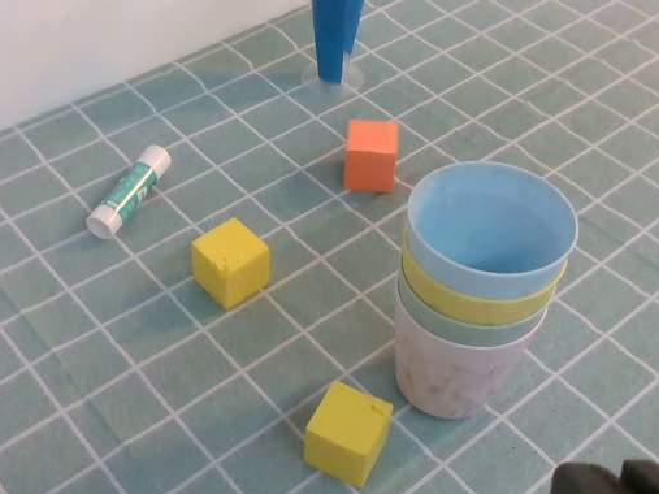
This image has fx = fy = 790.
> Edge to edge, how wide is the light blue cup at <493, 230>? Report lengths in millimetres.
73 mm
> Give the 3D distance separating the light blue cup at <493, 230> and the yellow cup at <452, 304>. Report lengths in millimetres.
56 mm
